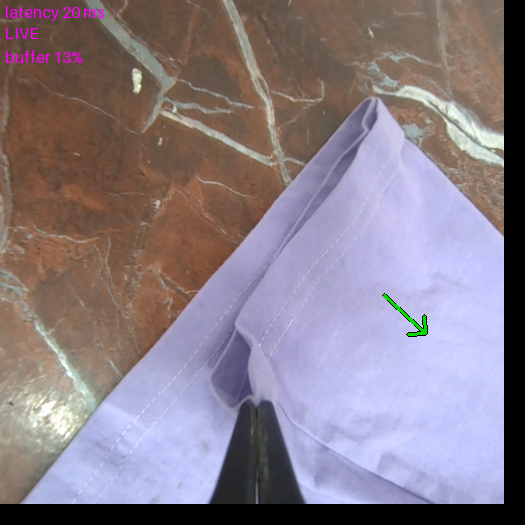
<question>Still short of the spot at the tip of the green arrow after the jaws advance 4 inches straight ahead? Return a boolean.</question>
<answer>False</answer>
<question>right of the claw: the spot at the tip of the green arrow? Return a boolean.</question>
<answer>True</answer>
